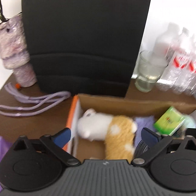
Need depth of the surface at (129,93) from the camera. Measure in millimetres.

About 326 millimetres.

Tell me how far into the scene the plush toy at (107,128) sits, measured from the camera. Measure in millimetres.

202 millimetres, roughly.

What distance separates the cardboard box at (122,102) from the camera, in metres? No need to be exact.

Close to 0.23 metres.

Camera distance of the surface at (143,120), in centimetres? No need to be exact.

22 centimetres from the camera.

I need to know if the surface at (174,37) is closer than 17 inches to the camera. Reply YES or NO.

YES.

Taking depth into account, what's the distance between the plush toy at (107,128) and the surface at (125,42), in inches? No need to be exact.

My estimate is 6 inches.

